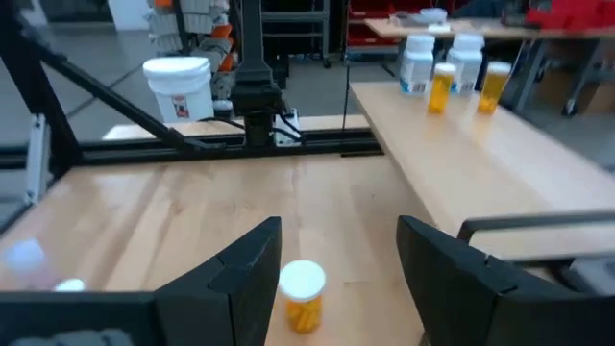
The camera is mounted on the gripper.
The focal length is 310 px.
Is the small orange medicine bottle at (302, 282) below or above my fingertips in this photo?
below
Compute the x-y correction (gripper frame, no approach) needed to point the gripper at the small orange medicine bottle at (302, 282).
left: 17 millimetres and down: 142 millimetres
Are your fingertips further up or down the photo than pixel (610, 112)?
down
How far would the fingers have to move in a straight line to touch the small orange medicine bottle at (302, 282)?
approx. 202 millimetres
